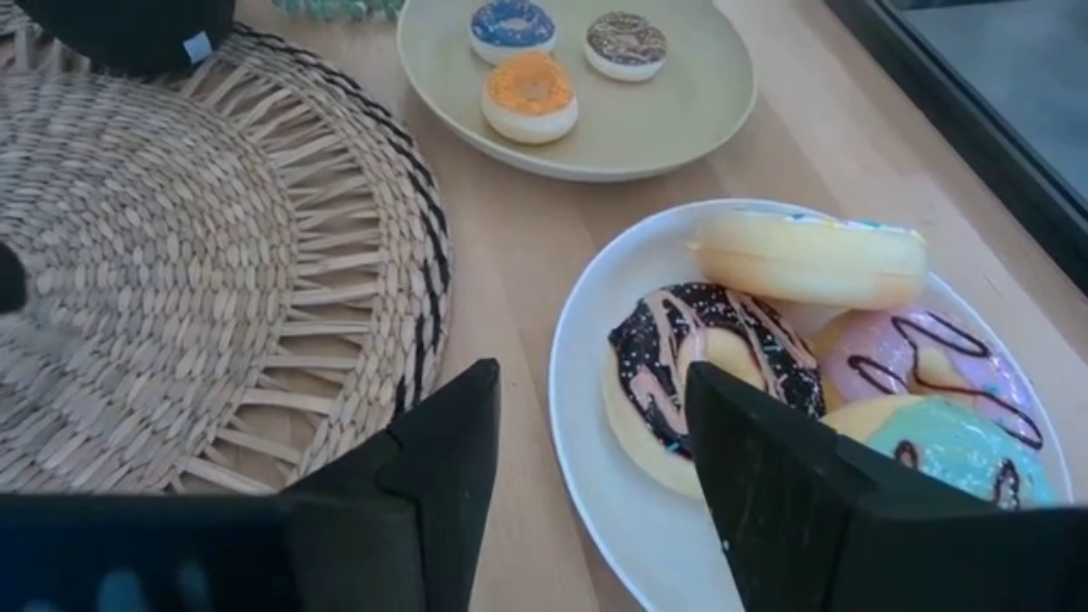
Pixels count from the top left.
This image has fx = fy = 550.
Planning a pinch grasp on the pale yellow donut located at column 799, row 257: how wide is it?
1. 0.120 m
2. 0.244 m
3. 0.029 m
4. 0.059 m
3
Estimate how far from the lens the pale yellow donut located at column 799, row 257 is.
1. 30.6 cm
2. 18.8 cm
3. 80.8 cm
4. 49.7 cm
2
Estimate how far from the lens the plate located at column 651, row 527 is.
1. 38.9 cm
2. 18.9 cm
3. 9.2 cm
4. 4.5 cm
2
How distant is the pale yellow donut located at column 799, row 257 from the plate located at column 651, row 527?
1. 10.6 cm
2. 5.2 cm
1
